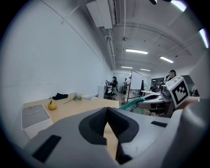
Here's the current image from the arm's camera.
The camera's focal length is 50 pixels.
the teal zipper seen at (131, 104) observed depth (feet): 0.6
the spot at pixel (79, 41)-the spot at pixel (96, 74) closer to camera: spot at pixel (79, 41)
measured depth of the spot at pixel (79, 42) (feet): 3.0
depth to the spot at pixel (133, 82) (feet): 7.3
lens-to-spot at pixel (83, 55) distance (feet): 3.8
